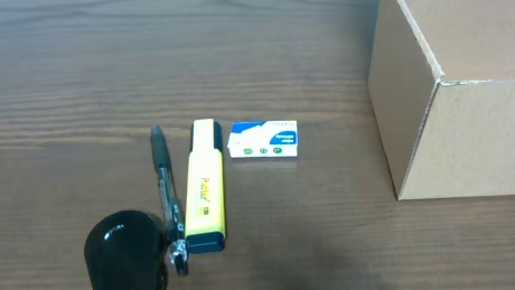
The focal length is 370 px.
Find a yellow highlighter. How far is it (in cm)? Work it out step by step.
Position in the image: (204, 190)
Opposite edges: (187, 185), (223, 185)
Size in pixels = 223 - 187 = 36 px
True size ≈ 2.5 cm
Depth = focal length * true size / size in pixels = 370 * 2.5 / 36 = 25.7 cm
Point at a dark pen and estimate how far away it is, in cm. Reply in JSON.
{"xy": [177, 253], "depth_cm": 22.5}
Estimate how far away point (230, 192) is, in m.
0.27
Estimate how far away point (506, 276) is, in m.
0.22
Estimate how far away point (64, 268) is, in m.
0.23
